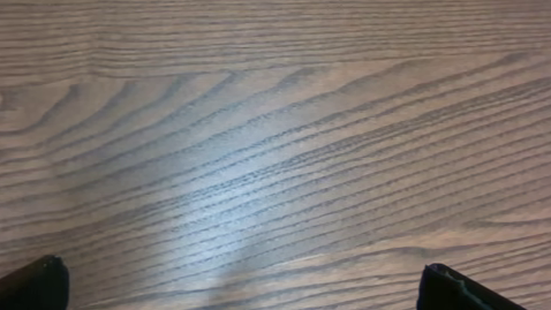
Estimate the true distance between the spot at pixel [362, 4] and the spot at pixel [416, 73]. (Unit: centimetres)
6.4 cm.
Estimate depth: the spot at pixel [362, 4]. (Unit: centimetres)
27.8 cm.
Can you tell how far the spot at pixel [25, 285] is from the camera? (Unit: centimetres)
7.5 cm.
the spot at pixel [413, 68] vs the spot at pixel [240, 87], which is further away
The spot at pixel [413, 68].
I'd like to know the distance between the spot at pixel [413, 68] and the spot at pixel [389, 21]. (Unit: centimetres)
4.0 cm.
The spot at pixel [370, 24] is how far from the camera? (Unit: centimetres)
27.6 cm.
